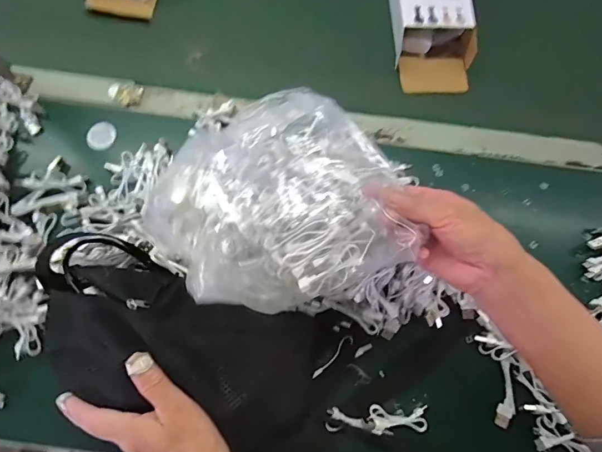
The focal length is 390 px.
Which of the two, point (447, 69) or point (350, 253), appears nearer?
point (350, 253)

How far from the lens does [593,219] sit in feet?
1.583

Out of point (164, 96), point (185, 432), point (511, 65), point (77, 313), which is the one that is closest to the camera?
point (185, 432)

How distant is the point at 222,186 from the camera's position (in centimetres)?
40.4

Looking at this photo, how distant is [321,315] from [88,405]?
0.233 m

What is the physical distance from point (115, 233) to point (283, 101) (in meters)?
0.235

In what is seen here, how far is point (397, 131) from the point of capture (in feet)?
1.696

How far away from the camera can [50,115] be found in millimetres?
492

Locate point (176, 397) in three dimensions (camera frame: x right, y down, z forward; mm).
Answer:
(-105, 145, 322)

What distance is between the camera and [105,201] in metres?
0.453

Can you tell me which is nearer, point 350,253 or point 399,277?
point 350,253

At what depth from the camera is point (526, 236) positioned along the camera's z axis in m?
0.480

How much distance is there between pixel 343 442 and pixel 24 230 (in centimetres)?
42.2

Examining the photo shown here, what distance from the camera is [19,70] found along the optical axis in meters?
0.507

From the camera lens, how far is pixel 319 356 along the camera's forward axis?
41.8cm

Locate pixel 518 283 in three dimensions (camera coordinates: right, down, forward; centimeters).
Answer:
(16.6, 4.4, 29.7)

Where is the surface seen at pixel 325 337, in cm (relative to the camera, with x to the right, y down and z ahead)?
(2.7, 12.2, 42.3)

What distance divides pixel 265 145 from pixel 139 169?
16.0 centimetres

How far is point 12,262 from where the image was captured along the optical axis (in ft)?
1.383

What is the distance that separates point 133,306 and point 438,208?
0.910ft

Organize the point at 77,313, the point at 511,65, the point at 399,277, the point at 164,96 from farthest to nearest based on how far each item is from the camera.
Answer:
the point at 511,65
the point at 164,96
the point at 399,277
the point at 77,313

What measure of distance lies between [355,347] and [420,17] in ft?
1.428

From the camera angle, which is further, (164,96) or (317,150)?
(164,96)
